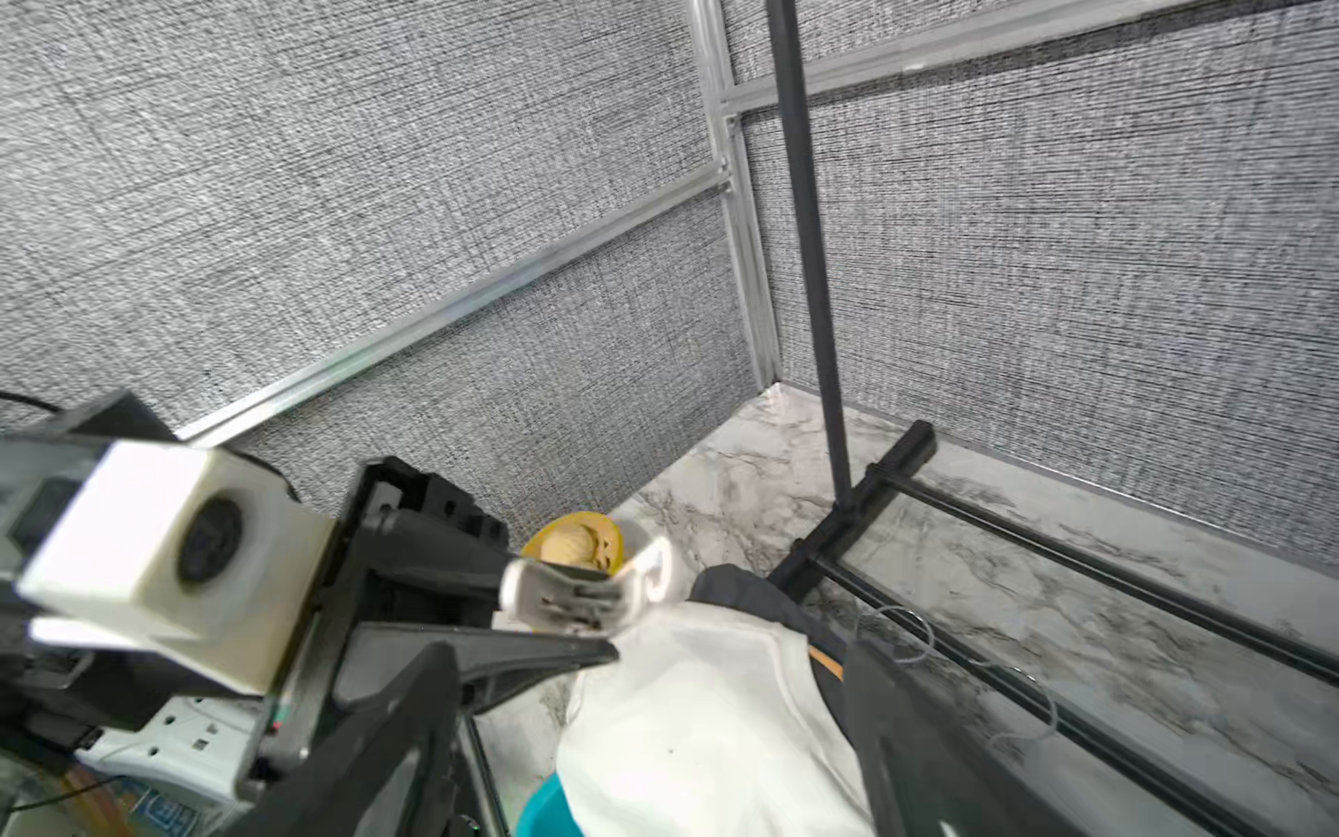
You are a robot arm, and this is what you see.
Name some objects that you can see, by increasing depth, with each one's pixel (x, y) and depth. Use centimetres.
dark gray cloth: [731, 586]; 46.8 cm
black metal rack: [817, 557]; 57.1 cm

